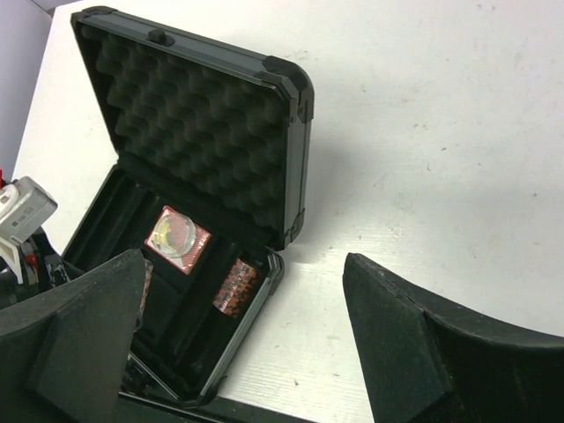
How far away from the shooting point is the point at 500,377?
60 millimetres

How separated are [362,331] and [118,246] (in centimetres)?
53.7

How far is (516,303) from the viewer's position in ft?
1.369

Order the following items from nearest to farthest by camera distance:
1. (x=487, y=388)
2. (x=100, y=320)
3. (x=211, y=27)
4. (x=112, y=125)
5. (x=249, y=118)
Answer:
(x=487, y=388)
(x=100, y=320)
(x=249, y=118)
(x=112, y=125)
(x=211, y=27)

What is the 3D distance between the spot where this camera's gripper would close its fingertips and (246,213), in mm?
332

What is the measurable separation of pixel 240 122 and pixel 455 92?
0.934 ft

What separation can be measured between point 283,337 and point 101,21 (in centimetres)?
43.2

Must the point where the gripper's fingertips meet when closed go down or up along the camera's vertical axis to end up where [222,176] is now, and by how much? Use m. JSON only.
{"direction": "up", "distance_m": 0.060}

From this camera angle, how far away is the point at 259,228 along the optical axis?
0.468m

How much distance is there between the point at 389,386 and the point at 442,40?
0.526m

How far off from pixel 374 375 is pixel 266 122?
0.914 ft

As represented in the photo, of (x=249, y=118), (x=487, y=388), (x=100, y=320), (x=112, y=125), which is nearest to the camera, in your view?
(x=487, y=388)

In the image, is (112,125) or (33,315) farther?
(112,125)

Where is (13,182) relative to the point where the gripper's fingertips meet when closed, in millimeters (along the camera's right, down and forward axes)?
(-184, -39, 119)

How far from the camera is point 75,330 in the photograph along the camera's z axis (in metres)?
0.086

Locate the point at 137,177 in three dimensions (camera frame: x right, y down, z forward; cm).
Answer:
(-22.1, -5.2, 56.5)

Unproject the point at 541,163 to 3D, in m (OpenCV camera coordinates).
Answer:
(0.285, -0.053, 0.443)

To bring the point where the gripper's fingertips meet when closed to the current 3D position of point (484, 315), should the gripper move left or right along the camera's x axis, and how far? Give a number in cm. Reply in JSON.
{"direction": "right", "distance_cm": 6.0}

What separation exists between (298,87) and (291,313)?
287 mm

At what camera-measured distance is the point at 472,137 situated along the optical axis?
0.473 metres

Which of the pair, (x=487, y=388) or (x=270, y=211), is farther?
(x=270, y=211)

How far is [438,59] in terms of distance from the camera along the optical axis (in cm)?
51.2

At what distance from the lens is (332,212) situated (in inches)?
19.89

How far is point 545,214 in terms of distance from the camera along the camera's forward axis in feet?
1.408

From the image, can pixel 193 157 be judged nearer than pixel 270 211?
No

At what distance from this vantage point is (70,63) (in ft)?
2.509

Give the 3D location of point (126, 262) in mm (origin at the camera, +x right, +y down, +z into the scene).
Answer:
(-52, 17, 125)
